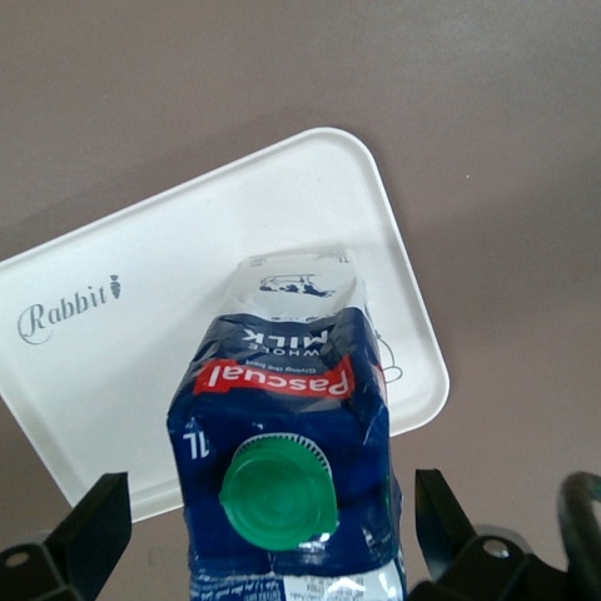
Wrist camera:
### The tray at 89,363 stays put while the green cap at 277,495 is moved to it. Is that move closer to the camera or farther from the camera?
farther

### Estimate the width of the green cap at 277,495: is it above 5 cm?
nope

### which way does the tray at 89,363 move in the image to get to the green cap at 277,495, up or down?
down

